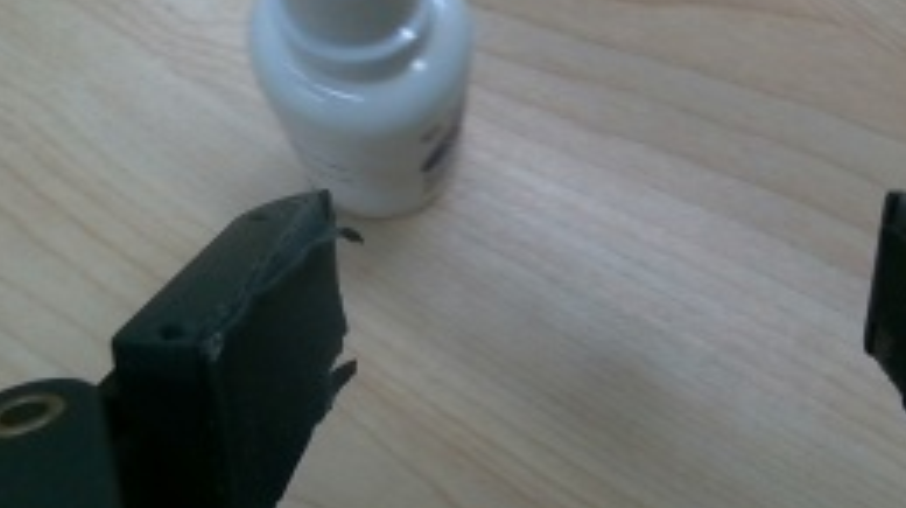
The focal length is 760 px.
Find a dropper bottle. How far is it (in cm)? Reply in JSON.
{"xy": [362, 40], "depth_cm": 8.8}
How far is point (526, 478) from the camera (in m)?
0.14
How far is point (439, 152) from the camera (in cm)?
11.9
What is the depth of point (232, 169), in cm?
14.4
